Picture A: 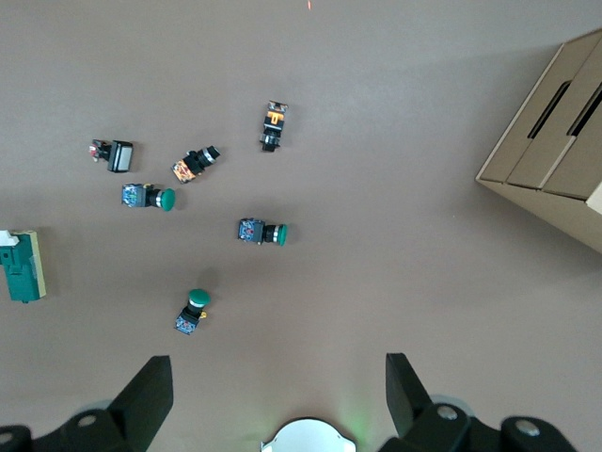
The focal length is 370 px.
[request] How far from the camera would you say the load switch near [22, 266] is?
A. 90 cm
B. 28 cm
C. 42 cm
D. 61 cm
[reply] D.
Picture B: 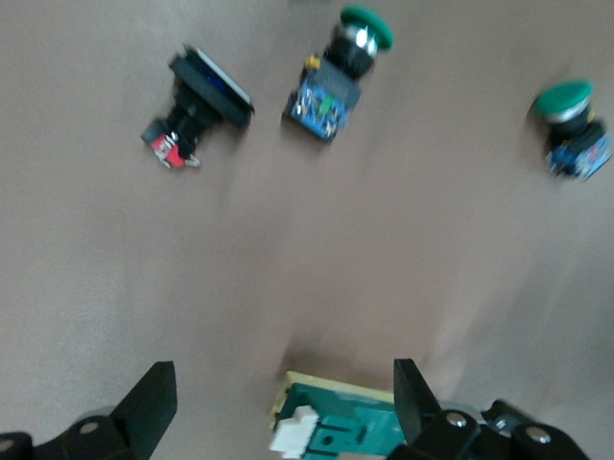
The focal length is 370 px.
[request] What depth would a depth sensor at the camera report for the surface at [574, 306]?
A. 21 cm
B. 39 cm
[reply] B.
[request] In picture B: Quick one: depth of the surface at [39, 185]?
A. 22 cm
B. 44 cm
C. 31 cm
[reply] A.
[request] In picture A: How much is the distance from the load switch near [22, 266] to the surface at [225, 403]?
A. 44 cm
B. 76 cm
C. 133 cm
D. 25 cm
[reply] A.
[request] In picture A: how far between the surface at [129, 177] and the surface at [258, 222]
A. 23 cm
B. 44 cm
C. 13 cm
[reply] A.
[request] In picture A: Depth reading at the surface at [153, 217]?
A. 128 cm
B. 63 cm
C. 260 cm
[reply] B.
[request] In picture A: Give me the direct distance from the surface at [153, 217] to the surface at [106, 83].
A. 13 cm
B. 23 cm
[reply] B.
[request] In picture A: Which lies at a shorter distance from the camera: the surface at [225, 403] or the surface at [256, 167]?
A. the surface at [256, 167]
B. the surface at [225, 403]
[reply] A.
